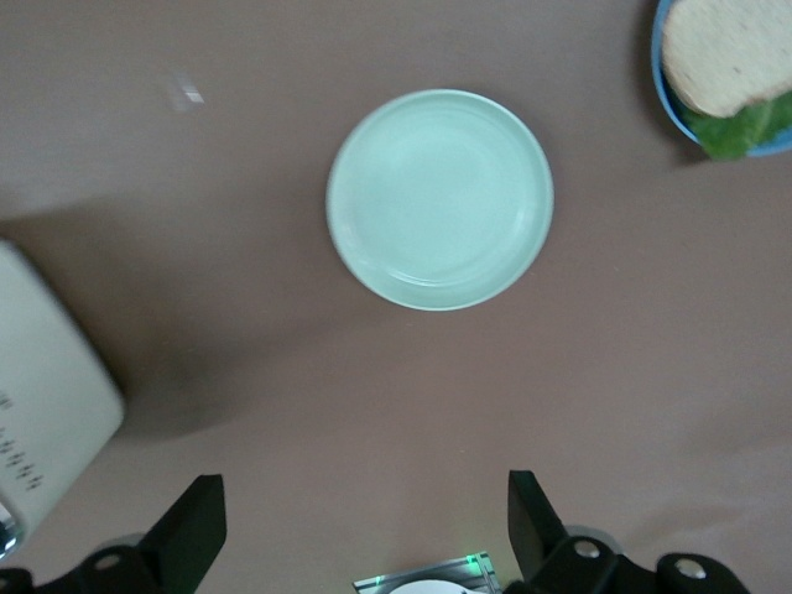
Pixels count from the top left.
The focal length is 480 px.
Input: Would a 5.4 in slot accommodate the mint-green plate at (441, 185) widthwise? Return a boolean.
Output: False
